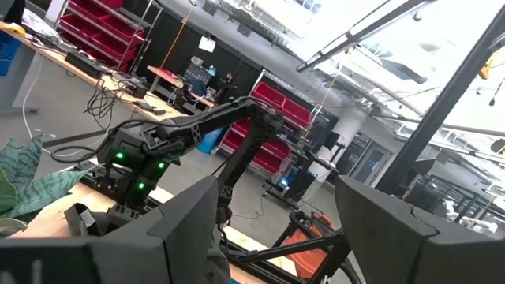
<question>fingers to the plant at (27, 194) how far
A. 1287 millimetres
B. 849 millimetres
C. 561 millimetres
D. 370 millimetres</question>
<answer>D. 370 millimetres</answer>
